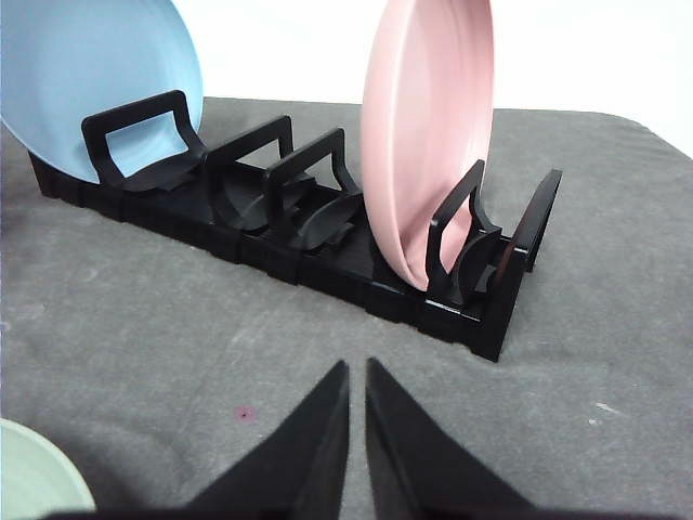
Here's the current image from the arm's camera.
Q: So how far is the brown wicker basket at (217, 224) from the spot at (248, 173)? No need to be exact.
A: The camera can't see the brown wicker basket from here.
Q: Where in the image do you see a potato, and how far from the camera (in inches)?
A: I can't find the potato in this picture.
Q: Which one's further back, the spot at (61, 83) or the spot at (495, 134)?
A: The spot at (495, 134) is further.
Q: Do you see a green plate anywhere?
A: yes
